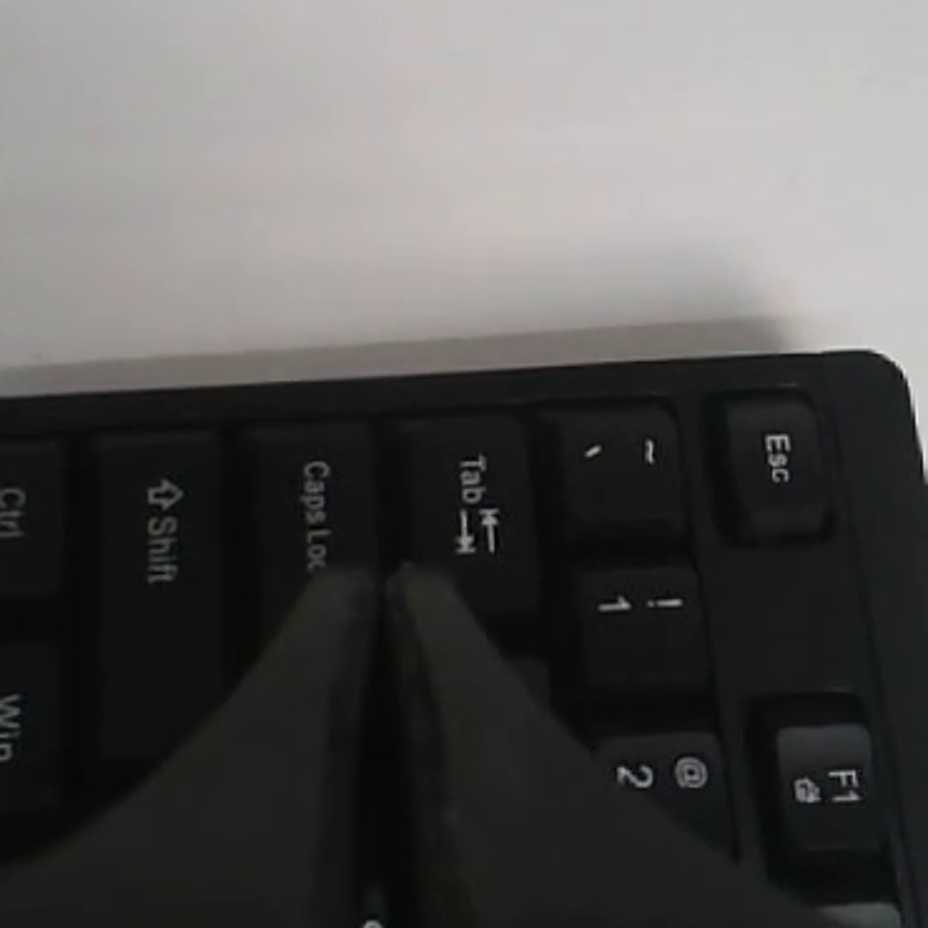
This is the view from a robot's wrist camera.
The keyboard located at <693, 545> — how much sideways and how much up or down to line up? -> right: 38 millimetres, then up: 2 millimetres
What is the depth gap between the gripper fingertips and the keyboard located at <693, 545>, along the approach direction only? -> approximately 32 millimetres
